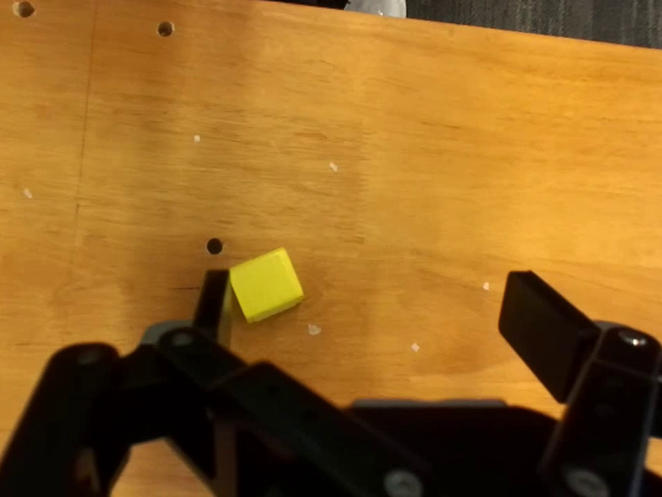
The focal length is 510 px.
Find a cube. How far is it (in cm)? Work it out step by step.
Position in the image: (265, 286)
Edge pixels: (255, 258), (278, 313)
Span in pixels = sqrt((278 - 255)**2 + (313 - 258)**2) = 60 px
Real span ~ 3.4 cm
Distance from the camera = focal length * real span / span in pixels = 510 * 3.4 / 60 = 28.9 cm
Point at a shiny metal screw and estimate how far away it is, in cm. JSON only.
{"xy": [632, 338], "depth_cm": 11.7}
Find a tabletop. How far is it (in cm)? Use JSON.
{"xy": [436, 228], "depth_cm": 31.2}
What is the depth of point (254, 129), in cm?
30.6
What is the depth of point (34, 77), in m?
0.296
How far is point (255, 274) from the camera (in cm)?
27.0
